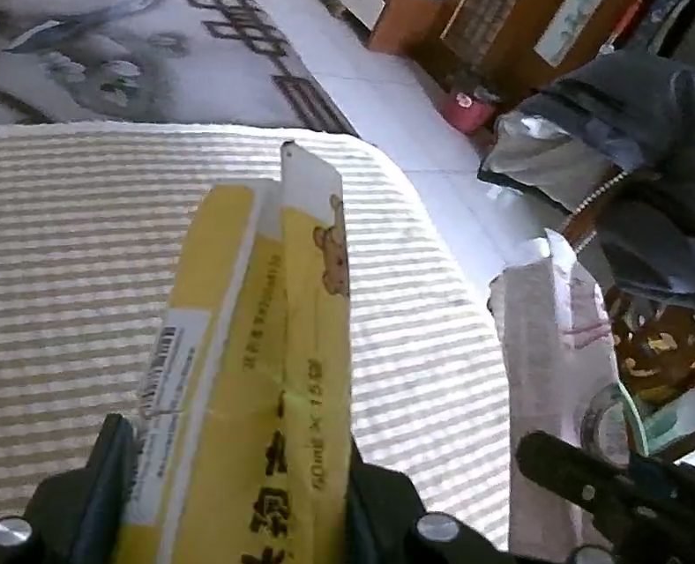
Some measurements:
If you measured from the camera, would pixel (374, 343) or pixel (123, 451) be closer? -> pixel (123, 451)
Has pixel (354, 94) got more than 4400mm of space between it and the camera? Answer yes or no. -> no
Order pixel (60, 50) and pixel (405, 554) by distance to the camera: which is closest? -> pixel (405, 554)
